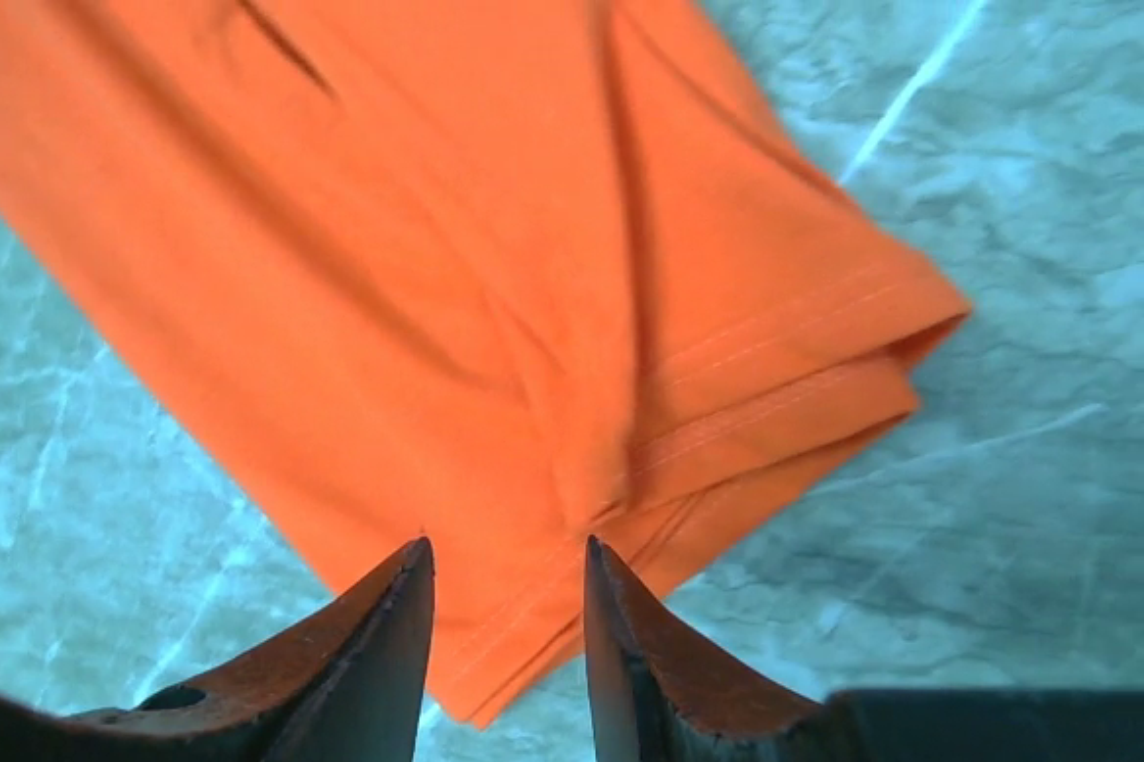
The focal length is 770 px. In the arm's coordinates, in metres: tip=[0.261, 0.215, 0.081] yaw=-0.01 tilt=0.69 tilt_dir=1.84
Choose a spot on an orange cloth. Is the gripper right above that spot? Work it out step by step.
Orange cloth: at (498, 279)
Spot straight below the gripper: (565, 486)
Error right in the image ≈ -0.021 m
Error up in the image ≈ 0.054 m
Image right, in the arm's axes = (cos(yaw), sin(yaw)) = (cos(-0.01), sin(-0.01)) = (1.000, -0.010)
Image up, in the arm's axes = (-sin(yaw), cos(yaw)) = (0.010, 1.000)
Move = error right * image right + error up * image up = -0.021 * (1.000, -0.010) + 0.054 * (0.010, 1.000) = (-0.020, 0.054) m
Goal = tip + move = (0.261, 0.215) + (-0.020, 0.054) = (0.241, 0.269) m
Length of the move = sqrt((-0.020)^2 + 0.054^2) = 0.058 m
Lined up (within 0.02 m)? 0.058 >= 0.02, so no
